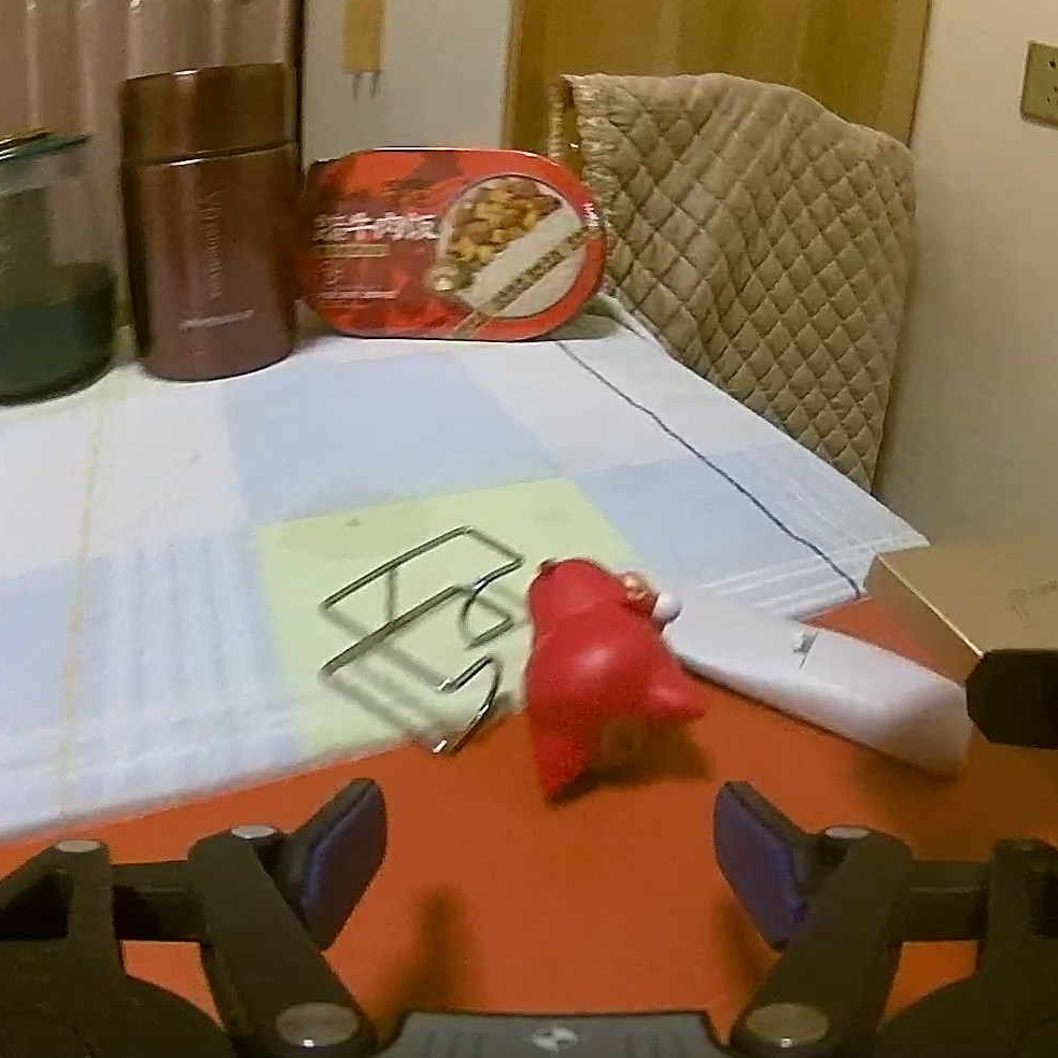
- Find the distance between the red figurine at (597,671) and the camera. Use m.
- about 0.217m
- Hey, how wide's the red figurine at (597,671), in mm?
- about 43mm
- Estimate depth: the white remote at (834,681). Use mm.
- about 251mm
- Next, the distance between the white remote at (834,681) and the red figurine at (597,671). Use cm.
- about 8.7cm
